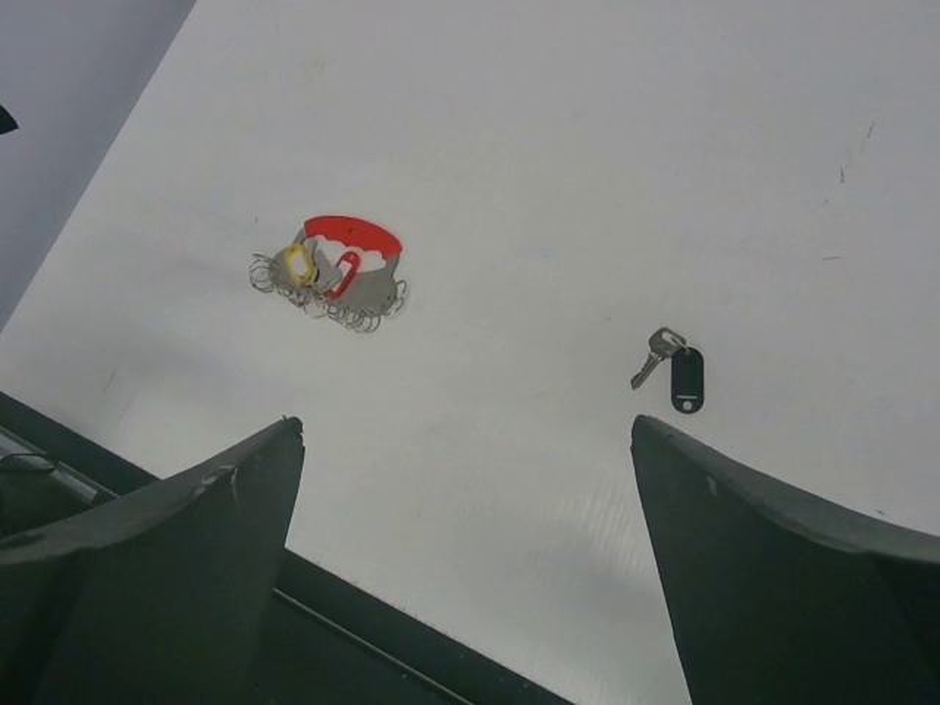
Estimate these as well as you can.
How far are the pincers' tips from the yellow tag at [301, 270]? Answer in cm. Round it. Distance is 44 centimeters.
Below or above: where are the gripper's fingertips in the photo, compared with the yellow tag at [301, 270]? The gripper's fingertips appear below the yellow tag at [301, 270] in the photo.
